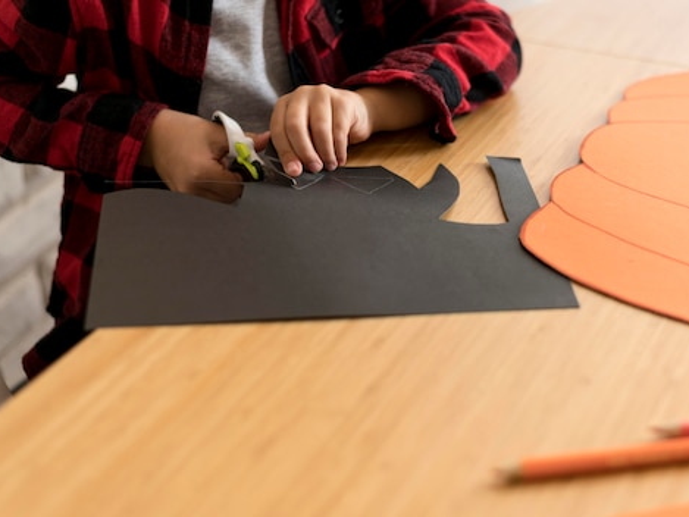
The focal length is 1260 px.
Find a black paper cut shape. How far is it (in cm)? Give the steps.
Location: (316, 254)
Edges: (96, 259), (563, 276)
Span in pixels = sqrt((563 - 96)^2 + (276 - 259)^2) = 467 px
Actual span: about 27.8 cm
Depth = focal length * actual span / span in pixels = 1260 * 27.8 / 467 = 75.0 cm
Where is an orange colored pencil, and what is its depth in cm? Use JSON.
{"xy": [614, 458], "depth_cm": 63.7}
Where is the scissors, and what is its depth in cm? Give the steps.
Location: (250, 156)
Edges: (212, 116), (296, 185)
Span in pixels = sqrt((296 - 212)^2 + (185 - 116)^2) = 109 px
Actual span: about 7.2 cm
Depth = focal length * actual span / span in pixels = 1260 * 7.2 / 109 = 83.2 cm
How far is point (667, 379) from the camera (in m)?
0.691
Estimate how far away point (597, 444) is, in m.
0.652
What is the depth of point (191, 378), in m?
0.674
